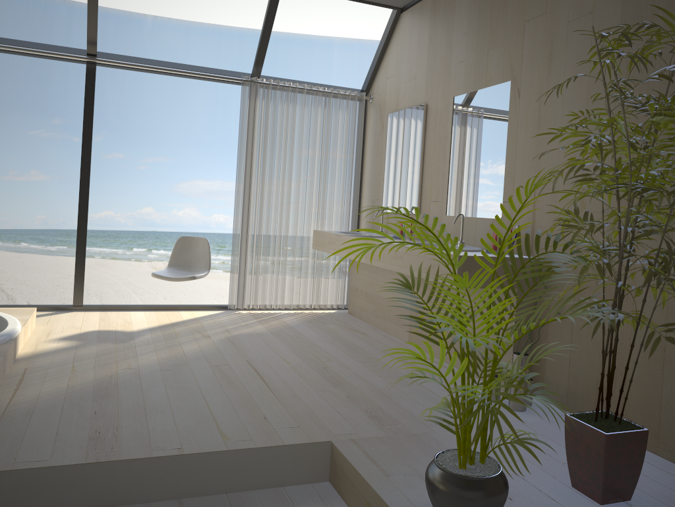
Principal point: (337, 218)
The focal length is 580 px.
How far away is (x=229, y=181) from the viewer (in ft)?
50.1

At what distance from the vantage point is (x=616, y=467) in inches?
80.5

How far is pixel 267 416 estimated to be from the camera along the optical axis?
2.71 m

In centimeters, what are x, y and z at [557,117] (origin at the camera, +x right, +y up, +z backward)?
(122, 56, -323)

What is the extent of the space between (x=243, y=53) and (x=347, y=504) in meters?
14.3

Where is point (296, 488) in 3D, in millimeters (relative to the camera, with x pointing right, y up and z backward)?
(-169, -1105, -2388)

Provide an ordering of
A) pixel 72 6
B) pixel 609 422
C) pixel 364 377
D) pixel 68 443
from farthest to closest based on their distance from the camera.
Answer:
pixel 72 6 > pixel 364 377 > pixel 68 443 > pixel 609 422

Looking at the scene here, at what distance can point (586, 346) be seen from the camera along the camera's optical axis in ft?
9.67

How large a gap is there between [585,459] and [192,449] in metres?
1.48

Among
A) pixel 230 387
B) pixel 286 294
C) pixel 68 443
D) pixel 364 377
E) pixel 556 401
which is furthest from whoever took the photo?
pixel 286 294

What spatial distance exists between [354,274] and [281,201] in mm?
953

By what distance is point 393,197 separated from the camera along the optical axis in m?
5.00

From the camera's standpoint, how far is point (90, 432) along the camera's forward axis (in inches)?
94.5

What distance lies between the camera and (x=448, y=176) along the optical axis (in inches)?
167

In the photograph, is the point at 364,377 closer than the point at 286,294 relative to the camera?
Yes

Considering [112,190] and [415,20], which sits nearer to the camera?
[415,20]

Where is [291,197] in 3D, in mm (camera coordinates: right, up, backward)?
(-425, 195, -5335)

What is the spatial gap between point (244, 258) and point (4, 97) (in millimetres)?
10977

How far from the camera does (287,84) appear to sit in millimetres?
5334

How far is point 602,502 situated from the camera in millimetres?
2053

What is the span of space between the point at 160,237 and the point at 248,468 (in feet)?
43.5

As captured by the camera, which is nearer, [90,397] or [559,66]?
[90,397]

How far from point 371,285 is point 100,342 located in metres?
2.23
